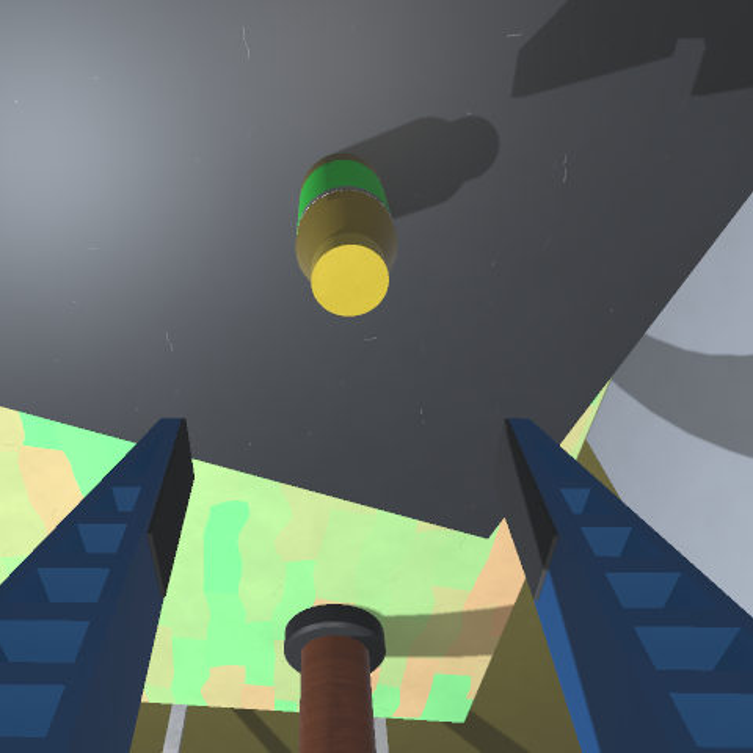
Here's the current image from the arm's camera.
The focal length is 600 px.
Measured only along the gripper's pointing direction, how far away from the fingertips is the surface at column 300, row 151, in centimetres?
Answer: 22.1 centimetres
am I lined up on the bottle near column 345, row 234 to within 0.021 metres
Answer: Yes
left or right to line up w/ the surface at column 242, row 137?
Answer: Left
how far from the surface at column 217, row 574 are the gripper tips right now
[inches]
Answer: 15.9 inches
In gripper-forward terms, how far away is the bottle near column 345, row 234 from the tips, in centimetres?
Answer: 11.9 centimetres
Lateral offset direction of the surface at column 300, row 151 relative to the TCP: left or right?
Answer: Left
